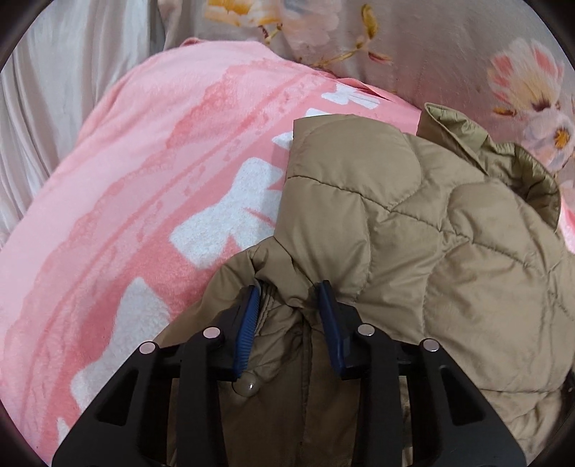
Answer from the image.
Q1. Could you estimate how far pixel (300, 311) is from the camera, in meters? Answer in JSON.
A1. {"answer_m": 0.103}

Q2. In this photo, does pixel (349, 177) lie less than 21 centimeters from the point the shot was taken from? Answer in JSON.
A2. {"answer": true}

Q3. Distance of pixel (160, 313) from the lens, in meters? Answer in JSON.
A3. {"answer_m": 0.111}

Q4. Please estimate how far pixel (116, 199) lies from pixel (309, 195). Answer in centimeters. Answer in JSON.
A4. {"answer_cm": 18.9}

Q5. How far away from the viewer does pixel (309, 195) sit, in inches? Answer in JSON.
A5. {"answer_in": 5.0}

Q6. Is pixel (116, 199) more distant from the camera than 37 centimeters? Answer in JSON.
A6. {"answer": false}

